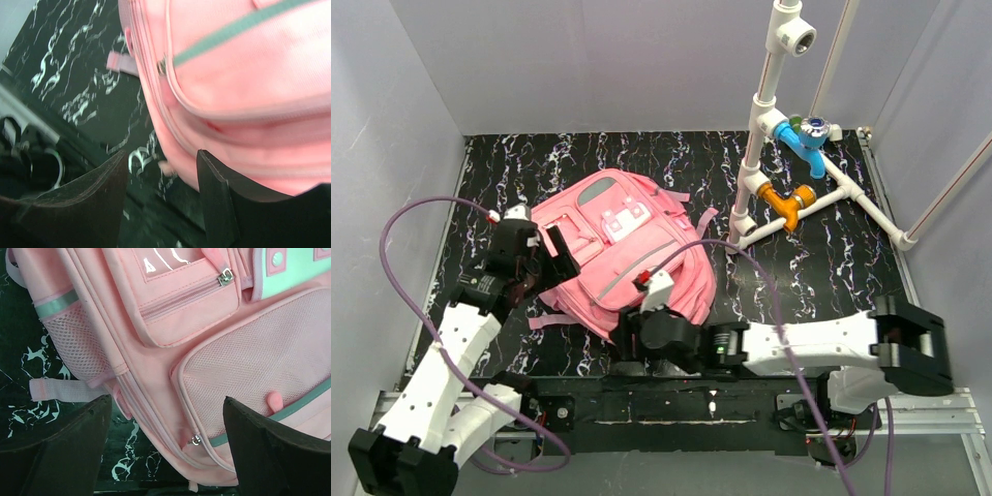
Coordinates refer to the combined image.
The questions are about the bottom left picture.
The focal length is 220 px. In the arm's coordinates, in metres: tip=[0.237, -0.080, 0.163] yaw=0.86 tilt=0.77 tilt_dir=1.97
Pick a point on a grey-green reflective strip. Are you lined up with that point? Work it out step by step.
Grey-green reflective strip: at (318, 390)
Going straight down, the gripper lands at: (143, 382)
Offset right in the picture ≈ 0.159 m
Offset up in the picture ≈ -0.011 m
Picture right, in the arm's axes = (cos(yaw), sin(yaw)) = (cos(0.86), sin(0.86)) = (0.652, 0.758)
Picture up, in the arm's axes = (-sin(yaw), cos(yaw)) = (-0.758, 0.652)
Move = offset right × picture right + offset up × picture up = 0.159 × (0.652, 0.758) + (-0.011) × (-0.758, 0.652) = (0.112, 0.113) m
New position = tip + move = (0.237, -0.080) + (0.112, 0.113) = (0.349, 0.033) m
Length of the move = √(0.112² + 0.113²) = 0.159 m
Lined up (within 0.02 m)? 0.159 ≥ 0.02, so no
